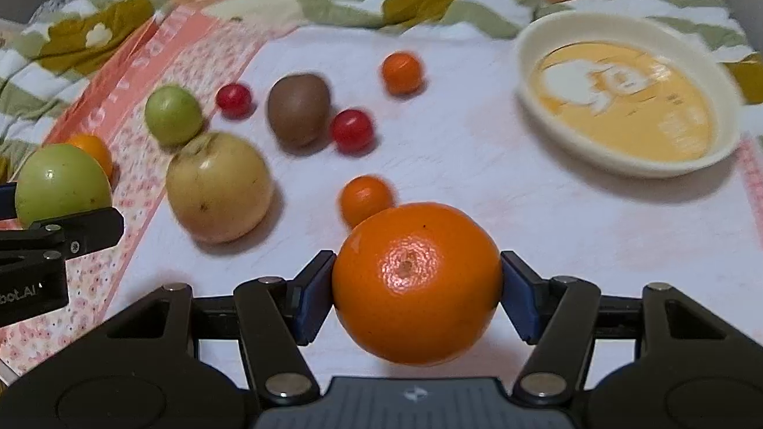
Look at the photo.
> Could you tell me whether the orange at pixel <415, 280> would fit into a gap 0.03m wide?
no
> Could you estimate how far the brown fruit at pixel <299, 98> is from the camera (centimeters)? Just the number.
31.2
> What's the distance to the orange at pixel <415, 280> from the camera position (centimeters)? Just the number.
10.9
